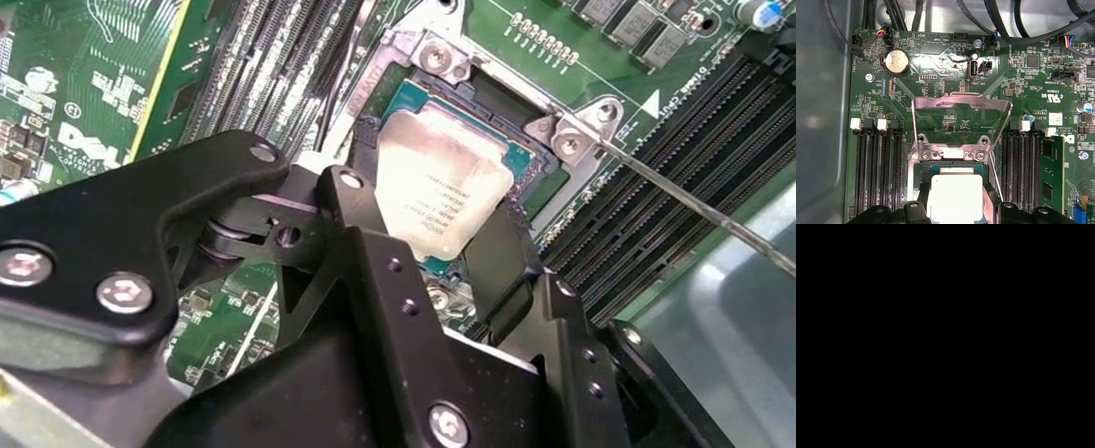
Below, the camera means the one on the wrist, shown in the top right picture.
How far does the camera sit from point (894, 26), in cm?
It's 17.7 cm away.

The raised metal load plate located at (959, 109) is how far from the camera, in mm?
I'd say 165 mm.

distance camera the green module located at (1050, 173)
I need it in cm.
Depth: 14.6 cm.

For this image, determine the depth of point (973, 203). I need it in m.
Approximately 0.146 m.

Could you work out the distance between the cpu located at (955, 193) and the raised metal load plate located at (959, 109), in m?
Around 0.069 m.

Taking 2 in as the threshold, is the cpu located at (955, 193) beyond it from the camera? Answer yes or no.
Yes.

